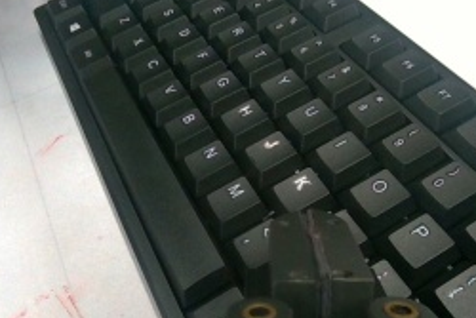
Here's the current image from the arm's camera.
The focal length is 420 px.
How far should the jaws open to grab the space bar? 1.6 centimeters
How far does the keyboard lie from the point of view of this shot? 15.5 centimeters
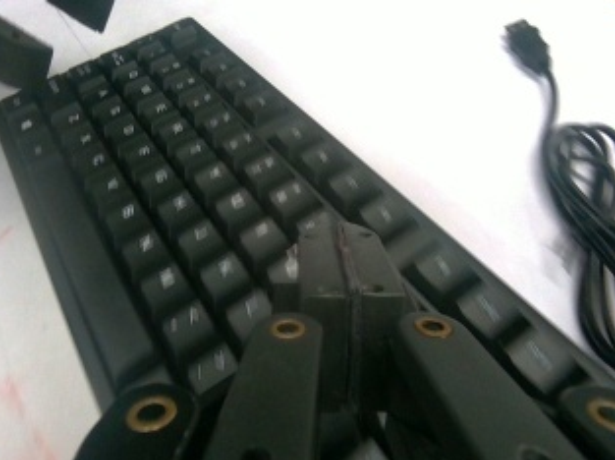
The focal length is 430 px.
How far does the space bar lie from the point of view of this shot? 13.7 centimeters
